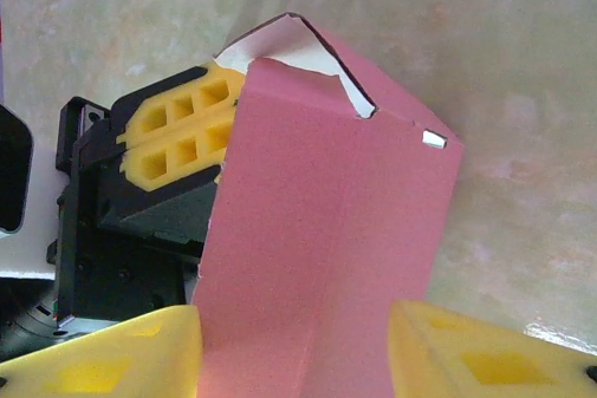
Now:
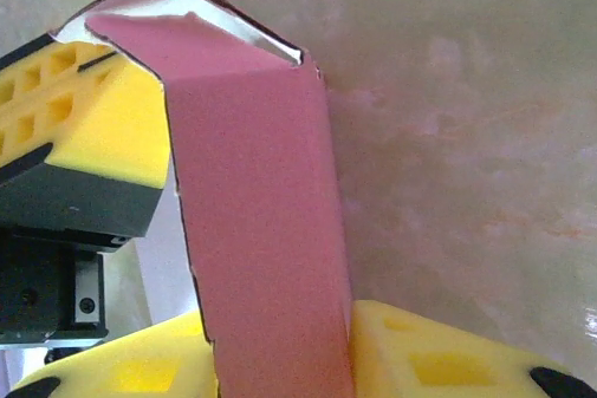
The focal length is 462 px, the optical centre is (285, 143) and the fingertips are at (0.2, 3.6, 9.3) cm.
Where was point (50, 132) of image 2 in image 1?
[214, 156]
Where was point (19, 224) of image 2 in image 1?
[155, 236]
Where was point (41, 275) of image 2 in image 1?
[163, 282]
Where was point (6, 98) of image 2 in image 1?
[159, 123]
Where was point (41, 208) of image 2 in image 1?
[187, 222]
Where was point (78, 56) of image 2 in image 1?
[230, 89]
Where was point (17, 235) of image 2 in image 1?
[147, 245]
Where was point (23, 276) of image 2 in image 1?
[152, 283]
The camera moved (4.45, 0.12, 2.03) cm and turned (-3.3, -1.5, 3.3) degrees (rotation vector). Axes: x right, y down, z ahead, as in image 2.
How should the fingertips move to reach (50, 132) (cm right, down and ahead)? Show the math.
In image 1: (214, 156)
Lens distortion: small
Corrected for the turn = (214, 156) rotated by (3.3, 1.5, -3.3) degrees = (226, 133)
Parallax in x = 226 − 50 = 176 px
Pixels from centre = 226 − 285 = -59 px
Depth = (focal length × move right − pixels from centre × move ahead) ÷ parallax = (462 × 4.45 − (-59) × 2.03) ÷ 176 = (2055.9 − (-119.77)) ÷ 176 = 2175.67 ÷ 176 = 12.4 cm
Right of the camera = (x − centre x) × depth ÷ focal length = (50 − 285) × 12.4 ÷ 462 = -6.3 cm
Down from the camera = (y − centre y) × depth ÷ focal length = (132 − 143) × 12.4 ÷ 462 = -0.3 cm
From the fingertips = (right, down, depth) − fingertips = (-6.3, -0.3, 12.4) − (0.2, 3.6, 9.3) = (-6.5, -3.9, 3.1) cm
Between the fingers? no
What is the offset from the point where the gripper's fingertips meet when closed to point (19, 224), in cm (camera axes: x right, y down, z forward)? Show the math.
In image 1: (155, 236)
Lens distortion: small
Corrected for the turn = (155, 236) rotated by (3.3, 1.5, -3.3) degrees = (174, 215)
Parallax in x = 174 − 19 = 155 px
Pixels from centre = 174 − 285 = -111 px
Depth = (focal length × move right − pixels from centre × move ahead) ÷ parallax = (462 × 4.45 − (-111) × 2.03) ÷ 155 = (2055.9 − (-225.33)) ÷ 155 = 2281.23 ÷ 155 = 14.7 cm
Right of the camera = (x − centre x) × depth ÷ focal length = (19 − 285) × 14.7 ÷ 462 = -8.5 cm
Down from the camera = (y − centre y) × depth ÷ focal length = (224 − 143) × 14.7 ÷ 462 = 2.6 cm
From the fingertips = (right, down, depth) − fingertips = (-8.5, 2.6, 14.7) − (0.2, 3.6, 9.3) = (-8.7, -1.0, 5.4) cm
Between the fingers? no
